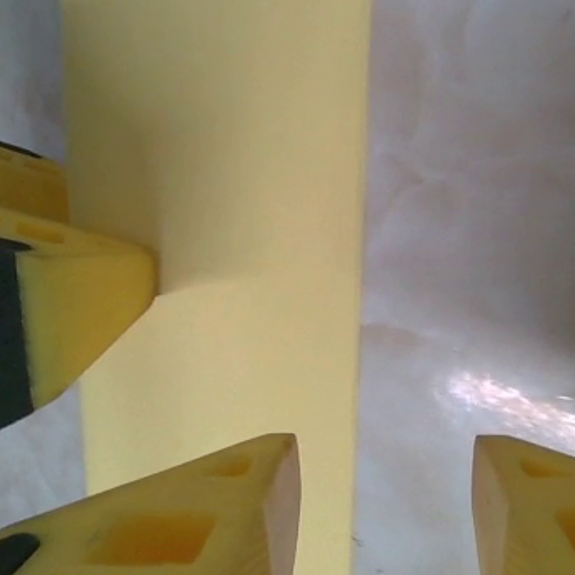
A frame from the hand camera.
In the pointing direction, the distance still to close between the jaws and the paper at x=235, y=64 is 8.0 centimeters.
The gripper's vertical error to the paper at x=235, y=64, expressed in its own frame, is 4.0 centimeters up.
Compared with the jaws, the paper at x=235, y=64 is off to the left.
